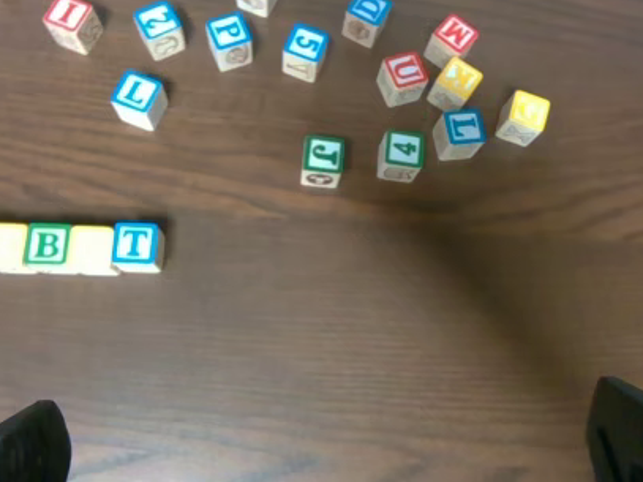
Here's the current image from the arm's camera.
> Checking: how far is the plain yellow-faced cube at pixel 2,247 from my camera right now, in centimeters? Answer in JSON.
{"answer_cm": 35.4}
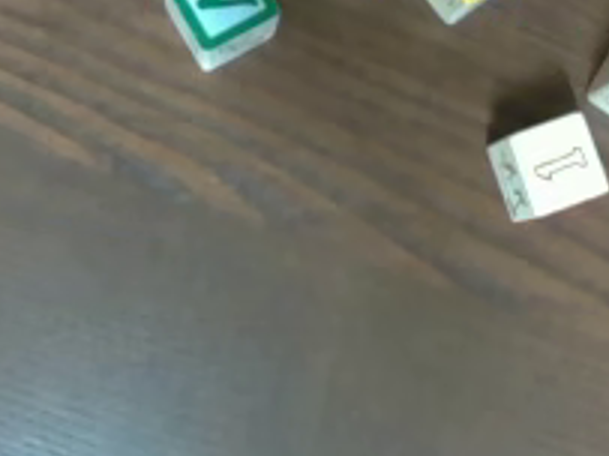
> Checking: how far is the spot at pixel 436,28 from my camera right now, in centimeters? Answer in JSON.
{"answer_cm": 36.7}
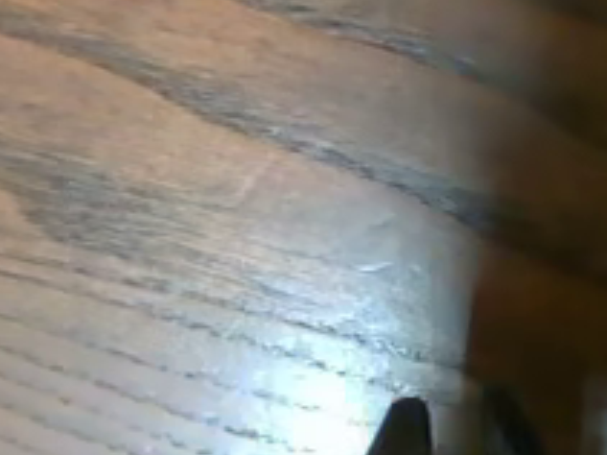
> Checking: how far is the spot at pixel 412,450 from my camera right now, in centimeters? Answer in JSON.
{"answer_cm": 8.3}
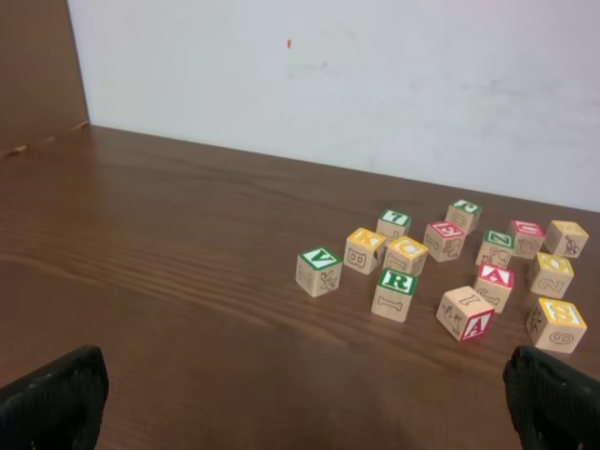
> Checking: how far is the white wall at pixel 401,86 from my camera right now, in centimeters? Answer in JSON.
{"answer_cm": 55.5}
